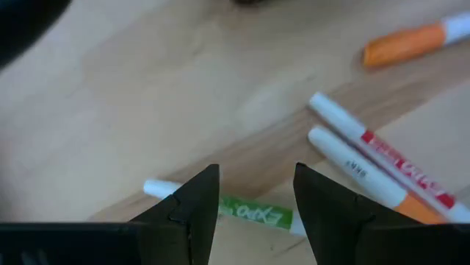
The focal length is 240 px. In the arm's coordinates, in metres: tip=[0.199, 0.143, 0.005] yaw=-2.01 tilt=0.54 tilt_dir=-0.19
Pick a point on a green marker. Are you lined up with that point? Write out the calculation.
Green marker: pixel (252, 212)
Where the gripper would land: (260, 176)
Gap right in the picture: about -0.004 m
Gap up in the picture: about -0.017 m
Picture right, in the arm's axes = (cos(yaw), sin(yaw)) = (cos(-2.01), sin(-2.01)) = (-0.425, -0.905)
Picture up, in the arm's axes = (-sin(yaw), cos(yaw)) = (0.905, -0.425)
Move = gap right * picture right + gap up * picture up = -0.004 * (-0.425, -0.905) + (-0.017) * (0.905, -0.425) = (-0.014, 0.011) m
Goal = tip + move = (0.199, 0.143) + (-0.014, 0.011) = (0.185, 0.154) m
Distance to move = sqrt((-0.014)^2 + 0.011^2) = 0.018 m
Lined up (within 0.02 m)? 0.018 < 0.02, so yes
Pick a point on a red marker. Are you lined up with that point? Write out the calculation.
Red marker: pixel (400, 159)
Where the gripper would land: (260, 176)
Gap right in the picture: about 0.066 m
Gap up in the picture: about 0.008 m
Picture right, in the arm's axes = (cos(yaw), sin(yaw)) = (cos(-2.01), sin(-2.01)) = (-0.425, -0.905)
Picture up, in the arm's axes = (-sin(yaw), cos(yaw)) = (0.905, -0.425)
Move = gap right * picture right + gap up * picture up = 0.066 * (-0.425, -0.905) + 0.008 * (0.905, -0.425) = (-0.021, -0.063) m
Goal = tip + move = (0.199, 0.143) + (-0.021, -0.063) = (0.178, 0.080) m
Distance to move = sqrt((-0.021)^2 + (-0.063)^2) = 0.066 m
Lined up (within 0.02 m)? 0.066 >= 0.02, so no
